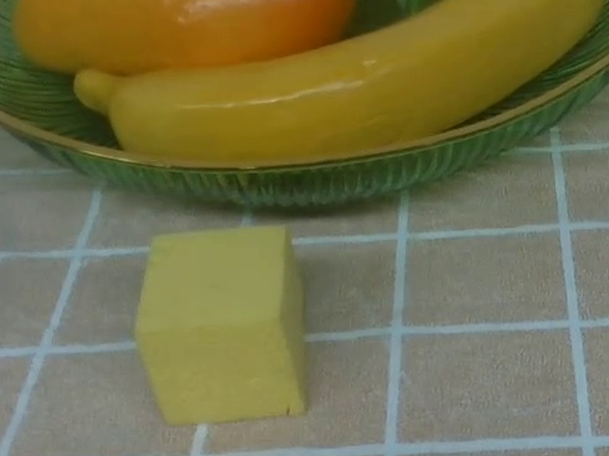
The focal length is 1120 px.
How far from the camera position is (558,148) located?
35.7cm

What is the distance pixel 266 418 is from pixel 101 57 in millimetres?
138

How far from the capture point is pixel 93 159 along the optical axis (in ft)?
1.088

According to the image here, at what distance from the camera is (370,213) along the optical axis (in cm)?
34.7

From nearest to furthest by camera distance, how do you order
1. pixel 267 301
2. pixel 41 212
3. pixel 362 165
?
pixel 267 301
pixel 362 165
pixel 41 212

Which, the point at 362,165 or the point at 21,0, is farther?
the point at 21,0

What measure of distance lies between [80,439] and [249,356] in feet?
0.178

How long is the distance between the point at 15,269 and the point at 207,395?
3.80 inches

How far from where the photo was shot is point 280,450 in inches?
11.15

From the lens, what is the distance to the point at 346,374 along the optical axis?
0.979 ft

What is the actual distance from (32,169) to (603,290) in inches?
7.72

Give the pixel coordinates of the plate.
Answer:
(14, 82)

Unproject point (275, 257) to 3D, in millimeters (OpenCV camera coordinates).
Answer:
(-7, 7, 283)

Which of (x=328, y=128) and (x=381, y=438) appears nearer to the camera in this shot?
(x=381, y=438)

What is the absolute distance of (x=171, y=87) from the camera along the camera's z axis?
0.346 m

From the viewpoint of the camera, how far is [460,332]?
0.995 feet

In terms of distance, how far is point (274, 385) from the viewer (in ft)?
0.928

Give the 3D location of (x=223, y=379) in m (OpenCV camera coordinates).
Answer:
(-0.020, 0.037, 0.281)
